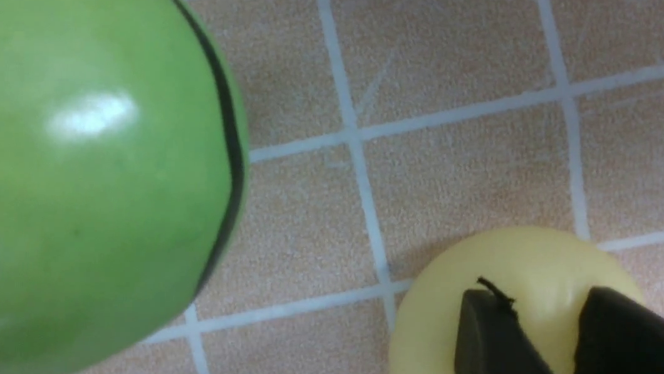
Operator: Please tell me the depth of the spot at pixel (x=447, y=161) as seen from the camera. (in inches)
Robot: 5.3 inches.
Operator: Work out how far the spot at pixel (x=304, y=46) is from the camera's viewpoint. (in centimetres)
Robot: 13.0 centimetres.
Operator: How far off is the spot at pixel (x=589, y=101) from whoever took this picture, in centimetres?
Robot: 13.2 centimetres.
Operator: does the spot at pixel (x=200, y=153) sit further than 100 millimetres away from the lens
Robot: No.
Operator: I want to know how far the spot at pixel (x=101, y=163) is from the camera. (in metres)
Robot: 0.069 metres.
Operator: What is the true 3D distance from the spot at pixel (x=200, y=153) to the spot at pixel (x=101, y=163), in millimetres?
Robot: 16 millimetres.
